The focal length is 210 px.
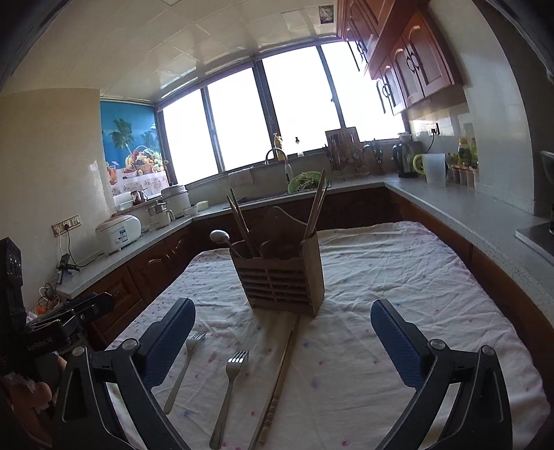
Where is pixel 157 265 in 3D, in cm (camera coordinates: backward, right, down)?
(-118.5, -78.6, 17.9)

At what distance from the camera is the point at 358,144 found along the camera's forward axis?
148.8 cm

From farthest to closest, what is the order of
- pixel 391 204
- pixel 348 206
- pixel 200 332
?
pixel 348 206 → pixel 391 204 → pixel 200 332

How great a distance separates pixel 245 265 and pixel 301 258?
11.4 centimetres

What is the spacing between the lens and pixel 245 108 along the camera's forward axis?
189.6cm

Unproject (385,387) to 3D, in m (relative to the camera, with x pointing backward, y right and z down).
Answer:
(-0.185, 0.124, 0.178)

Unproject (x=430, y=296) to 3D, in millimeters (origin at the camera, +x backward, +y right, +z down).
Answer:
(-298, 263, 104)

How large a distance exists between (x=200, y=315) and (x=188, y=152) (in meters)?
2.273

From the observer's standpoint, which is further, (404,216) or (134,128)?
(134,128)

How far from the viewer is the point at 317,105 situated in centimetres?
174.1

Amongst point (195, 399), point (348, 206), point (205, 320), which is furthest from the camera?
point (348, 206)

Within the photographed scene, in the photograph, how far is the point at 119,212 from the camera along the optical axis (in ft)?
4.600

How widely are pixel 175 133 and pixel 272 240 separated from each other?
2481 mm

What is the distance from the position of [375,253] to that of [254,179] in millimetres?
1606

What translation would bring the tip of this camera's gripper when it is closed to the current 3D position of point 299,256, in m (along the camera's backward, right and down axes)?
(-0.190, 0.026, -0.008)

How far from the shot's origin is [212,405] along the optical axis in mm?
207

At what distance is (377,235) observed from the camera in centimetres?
57.5

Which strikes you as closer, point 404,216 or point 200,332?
point 200,332

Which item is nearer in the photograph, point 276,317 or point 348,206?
point 276,317

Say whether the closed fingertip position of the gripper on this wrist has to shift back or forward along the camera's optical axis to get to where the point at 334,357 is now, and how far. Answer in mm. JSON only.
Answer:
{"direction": "forward", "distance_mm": 129}

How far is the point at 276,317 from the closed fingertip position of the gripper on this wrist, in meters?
0.267

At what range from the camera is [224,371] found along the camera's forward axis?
26.7cm

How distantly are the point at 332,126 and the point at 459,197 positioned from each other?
1.502 m

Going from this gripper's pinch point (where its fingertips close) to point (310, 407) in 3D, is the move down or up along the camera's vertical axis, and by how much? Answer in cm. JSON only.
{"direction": "down", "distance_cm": 16.3}

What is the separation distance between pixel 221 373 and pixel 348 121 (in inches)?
82.28

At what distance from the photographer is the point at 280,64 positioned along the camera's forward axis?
5.390 ft

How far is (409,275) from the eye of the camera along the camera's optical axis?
37.6 cm
